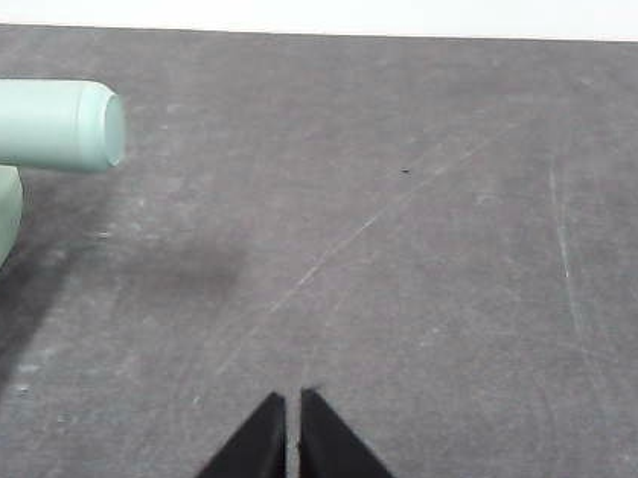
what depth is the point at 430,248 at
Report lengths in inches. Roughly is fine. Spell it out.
fifteen inches
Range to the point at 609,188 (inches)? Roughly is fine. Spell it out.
eighteen inches
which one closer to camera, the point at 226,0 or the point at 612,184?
the point at 612,184
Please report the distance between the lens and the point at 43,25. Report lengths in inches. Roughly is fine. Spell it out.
twenty-seven inches
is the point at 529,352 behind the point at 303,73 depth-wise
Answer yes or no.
no
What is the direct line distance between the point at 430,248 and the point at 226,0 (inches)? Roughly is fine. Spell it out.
sixteen inches
